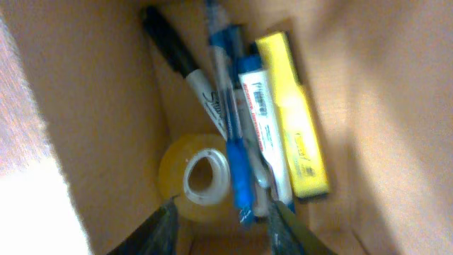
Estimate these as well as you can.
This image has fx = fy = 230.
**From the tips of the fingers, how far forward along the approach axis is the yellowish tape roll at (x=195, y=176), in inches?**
2.0 in.

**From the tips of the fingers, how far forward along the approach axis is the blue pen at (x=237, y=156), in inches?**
2.0 in.

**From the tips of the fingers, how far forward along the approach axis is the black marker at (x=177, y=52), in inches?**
3.2 in.

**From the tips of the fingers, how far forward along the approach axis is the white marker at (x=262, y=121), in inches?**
2.2 in.

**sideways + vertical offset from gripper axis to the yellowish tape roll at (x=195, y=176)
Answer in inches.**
Left: 0.8 in, down: 0.8 in.

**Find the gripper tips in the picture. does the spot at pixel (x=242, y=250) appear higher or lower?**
Lower.

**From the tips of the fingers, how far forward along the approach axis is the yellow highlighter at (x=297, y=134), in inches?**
2.5 in.

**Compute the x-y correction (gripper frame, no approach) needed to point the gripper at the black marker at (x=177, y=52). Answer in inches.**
Left: 1.2 in, up: 2.1 in.

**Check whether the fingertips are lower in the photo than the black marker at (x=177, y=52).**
Yes.

